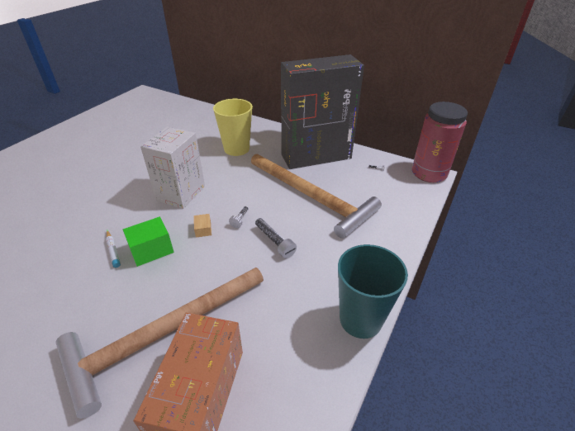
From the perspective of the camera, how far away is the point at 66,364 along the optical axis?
1.520 feet

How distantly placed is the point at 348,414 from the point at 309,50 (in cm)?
86.6

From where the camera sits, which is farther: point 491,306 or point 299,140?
point 491,306

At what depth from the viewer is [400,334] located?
1238 millimetres

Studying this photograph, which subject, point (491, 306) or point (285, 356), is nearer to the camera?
point (285, 356)

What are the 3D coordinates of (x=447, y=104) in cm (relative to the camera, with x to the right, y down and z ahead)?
(30.7, -21.3, 72.9)

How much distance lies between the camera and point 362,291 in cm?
54.5

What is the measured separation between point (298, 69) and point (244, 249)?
13.55 inches

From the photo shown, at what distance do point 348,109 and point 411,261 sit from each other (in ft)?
1.10

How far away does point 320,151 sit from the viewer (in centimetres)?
81.5

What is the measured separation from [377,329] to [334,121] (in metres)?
0.44

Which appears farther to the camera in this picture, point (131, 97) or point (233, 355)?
point (131, 97)

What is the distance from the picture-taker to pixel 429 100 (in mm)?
916

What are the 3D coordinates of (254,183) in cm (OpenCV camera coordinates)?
(-6.7, -6.6, 78.4)

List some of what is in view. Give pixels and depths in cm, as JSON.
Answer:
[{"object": "box", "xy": [319, 109], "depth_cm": 74.9}, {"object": "hammer", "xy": [323, 197], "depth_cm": 71.6}, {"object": "cup", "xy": [234, 125], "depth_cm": 80.1}]

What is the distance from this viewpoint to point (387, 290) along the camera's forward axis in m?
0.51

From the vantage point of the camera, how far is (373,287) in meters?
0.54

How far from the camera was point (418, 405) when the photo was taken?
3.512 ft
